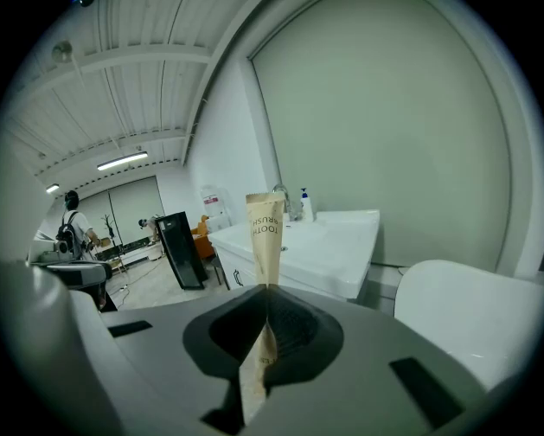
### Tell me the distance from the viewpoint to the spot at pixel 249,131. Use cm. Digits only.
100.9

### Calculate the distance from the spot at pixel 341,234 to the spot at pixel 284,303. Use cm. Digits only.
50.9

### How far from the camera would you say the spot at pixel 341,234 is, in cm? Digits only.
51.4

### Depth estimate for the spot at pixel 282,125, please. Use cm. Digits only.
94.3

